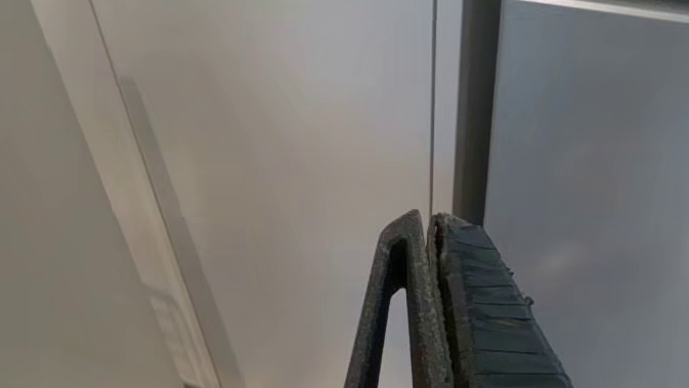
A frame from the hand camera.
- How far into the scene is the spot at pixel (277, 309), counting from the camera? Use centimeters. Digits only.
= 74.2
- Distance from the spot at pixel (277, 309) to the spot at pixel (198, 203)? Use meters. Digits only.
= 0.151
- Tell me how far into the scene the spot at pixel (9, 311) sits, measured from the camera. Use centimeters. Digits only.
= 56.2
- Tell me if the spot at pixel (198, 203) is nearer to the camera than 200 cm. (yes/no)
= yes
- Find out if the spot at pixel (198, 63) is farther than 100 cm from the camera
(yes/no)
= no
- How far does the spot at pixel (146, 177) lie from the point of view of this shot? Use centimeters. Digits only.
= 70.4
